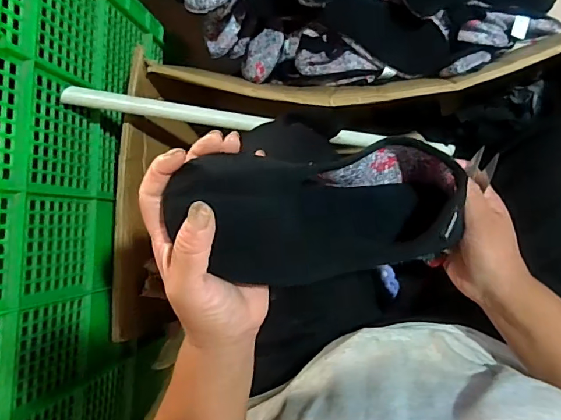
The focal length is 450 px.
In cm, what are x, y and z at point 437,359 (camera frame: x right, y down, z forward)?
(14.9, 14.1, 41.8)

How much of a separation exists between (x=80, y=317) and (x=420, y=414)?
1.694 ft

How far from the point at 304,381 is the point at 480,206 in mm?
222

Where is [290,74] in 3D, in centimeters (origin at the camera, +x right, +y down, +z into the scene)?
(2.0, -24.2, 80.3)

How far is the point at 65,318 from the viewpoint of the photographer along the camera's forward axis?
0.641 meters

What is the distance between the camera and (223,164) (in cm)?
31.4

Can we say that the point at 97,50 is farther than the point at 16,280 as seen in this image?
Yes

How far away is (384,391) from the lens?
36.4 cm

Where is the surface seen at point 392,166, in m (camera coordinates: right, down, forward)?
(0.099, -0.038, 0.394)

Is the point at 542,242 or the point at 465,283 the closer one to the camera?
the point at 465,283

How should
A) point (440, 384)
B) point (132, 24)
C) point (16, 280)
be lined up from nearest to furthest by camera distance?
point (440, 384)
point (16, 280)
point (132, 24)

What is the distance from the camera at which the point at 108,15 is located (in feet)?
2.336

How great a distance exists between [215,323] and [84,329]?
1.483ft

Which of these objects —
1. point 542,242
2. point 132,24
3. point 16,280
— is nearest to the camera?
point 542,242

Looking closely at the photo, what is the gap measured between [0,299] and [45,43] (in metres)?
0.319

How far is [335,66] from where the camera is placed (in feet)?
2.458

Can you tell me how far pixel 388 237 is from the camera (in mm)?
369

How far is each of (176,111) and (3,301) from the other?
1.045ft

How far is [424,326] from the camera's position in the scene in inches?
18.38

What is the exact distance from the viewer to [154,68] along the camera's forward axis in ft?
2.201

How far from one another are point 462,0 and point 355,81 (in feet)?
0.677

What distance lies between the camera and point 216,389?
0.341 meters

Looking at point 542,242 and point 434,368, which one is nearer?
point 434,368
